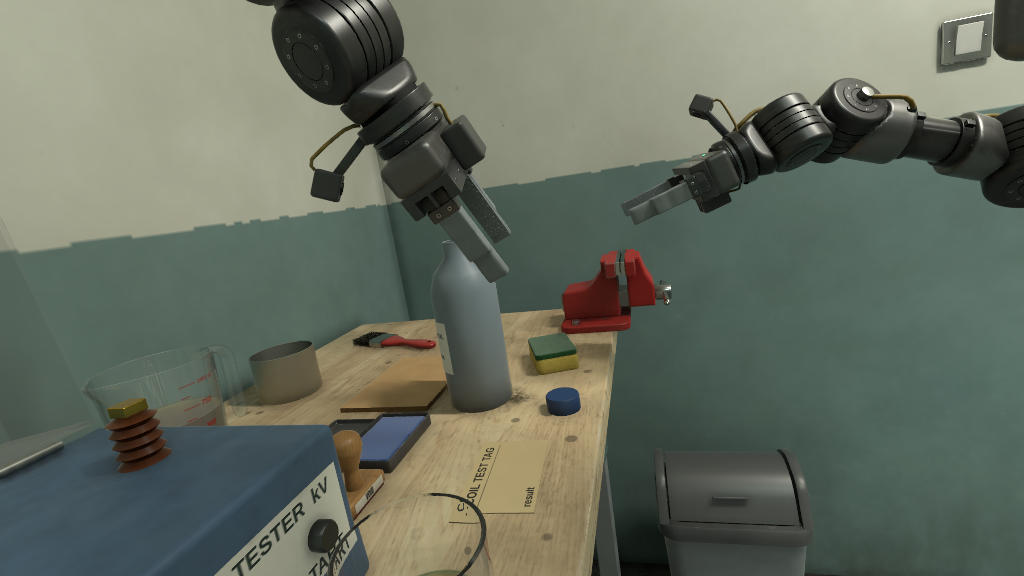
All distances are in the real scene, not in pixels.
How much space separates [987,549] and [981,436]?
0.320m

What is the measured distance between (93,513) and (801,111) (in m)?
0.745

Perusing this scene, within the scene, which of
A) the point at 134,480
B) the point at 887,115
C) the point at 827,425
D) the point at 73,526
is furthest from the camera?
the point at 827,425

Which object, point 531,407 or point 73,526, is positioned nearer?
point 73,526

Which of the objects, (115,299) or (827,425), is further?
(827,425)

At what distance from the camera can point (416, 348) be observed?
3.073 feet

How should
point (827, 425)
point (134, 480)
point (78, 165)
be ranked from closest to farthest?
point (134, 480) < point (78, 165) < point (827, 425)

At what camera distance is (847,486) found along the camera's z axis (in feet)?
4.152

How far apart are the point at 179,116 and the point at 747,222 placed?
1.206 meters

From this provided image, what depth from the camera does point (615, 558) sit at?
1.096 metres

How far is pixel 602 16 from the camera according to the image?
115.0cm

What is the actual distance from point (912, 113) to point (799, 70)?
23.63 inches

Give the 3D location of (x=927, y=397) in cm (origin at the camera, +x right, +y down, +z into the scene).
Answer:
(102.3, 27.0, 116.9)

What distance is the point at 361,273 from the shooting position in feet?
4.093

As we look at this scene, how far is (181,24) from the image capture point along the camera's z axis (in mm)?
804

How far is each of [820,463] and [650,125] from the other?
1001mm

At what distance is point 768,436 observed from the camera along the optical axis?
50.64 inches

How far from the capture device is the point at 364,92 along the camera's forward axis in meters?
0.352

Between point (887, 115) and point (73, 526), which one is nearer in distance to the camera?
point (73, 526)

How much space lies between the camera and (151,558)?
0.231m

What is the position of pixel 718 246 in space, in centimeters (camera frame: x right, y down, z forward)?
(52.5, -10.5, 120.6)

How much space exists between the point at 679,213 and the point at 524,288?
46.1 centimetres

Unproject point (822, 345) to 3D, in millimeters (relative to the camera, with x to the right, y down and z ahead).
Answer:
(785, 145, 1200)
